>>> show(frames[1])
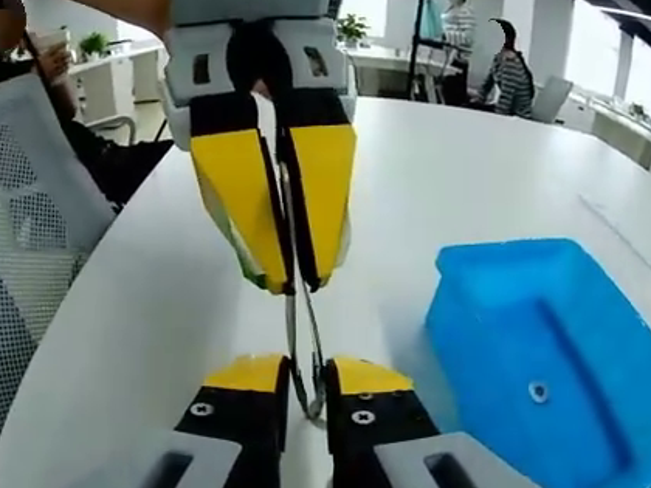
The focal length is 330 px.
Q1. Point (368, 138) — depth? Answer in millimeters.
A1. about 459 millimeters

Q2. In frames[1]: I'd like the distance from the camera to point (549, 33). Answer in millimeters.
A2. about 2728 millimeters

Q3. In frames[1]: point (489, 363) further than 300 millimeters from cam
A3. no

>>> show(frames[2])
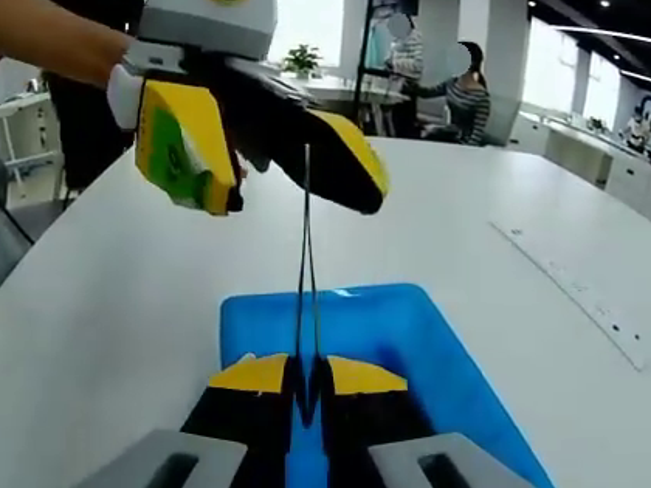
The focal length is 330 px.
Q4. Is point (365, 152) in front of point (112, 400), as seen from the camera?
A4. yes

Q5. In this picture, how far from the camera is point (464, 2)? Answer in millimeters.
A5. about 3279 millimeters

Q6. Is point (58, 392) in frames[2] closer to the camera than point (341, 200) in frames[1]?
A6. no

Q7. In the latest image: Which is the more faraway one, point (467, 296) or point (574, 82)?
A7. point (574, 82)

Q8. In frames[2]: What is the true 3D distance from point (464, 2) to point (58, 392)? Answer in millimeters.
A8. about 5054 millimeters

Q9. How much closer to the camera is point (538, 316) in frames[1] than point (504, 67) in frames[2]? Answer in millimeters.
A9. 3130 millimeters

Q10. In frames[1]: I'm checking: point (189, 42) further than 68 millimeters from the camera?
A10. yes

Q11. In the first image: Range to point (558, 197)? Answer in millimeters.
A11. about 362 millimeters

